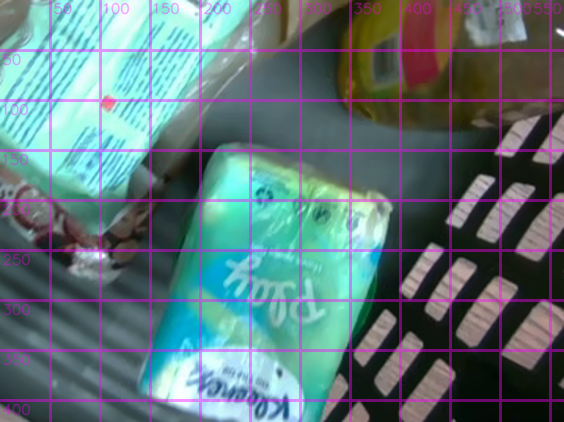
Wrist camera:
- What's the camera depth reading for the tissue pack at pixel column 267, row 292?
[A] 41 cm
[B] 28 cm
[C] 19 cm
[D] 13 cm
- D
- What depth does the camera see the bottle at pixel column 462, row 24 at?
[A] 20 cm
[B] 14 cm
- B
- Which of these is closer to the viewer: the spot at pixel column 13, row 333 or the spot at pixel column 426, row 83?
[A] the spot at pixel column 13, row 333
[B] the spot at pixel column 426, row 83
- B
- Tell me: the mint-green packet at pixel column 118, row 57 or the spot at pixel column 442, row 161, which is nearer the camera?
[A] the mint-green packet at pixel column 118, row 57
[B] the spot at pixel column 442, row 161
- A
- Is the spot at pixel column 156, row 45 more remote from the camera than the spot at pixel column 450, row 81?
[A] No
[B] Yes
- B
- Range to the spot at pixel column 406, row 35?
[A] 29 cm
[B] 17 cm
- B
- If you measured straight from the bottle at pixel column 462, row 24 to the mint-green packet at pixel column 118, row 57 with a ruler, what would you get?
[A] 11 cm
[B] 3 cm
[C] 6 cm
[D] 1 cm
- A
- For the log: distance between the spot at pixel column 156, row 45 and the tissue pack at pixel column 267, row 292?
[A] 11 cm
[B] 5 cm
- A
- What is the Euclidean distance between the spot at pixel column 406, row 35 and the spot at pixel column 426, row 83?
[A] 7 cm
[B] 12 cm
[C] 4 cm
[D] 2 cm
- D
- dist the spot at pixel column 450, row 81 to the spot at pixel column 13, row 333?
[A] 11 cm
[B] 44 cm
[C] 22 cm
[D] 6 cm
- C
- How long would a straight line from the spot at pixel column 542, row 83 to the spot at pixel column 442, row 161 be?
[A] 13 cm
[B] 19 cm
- A
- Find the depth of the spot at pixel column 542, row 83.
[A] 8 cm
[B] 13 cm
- B
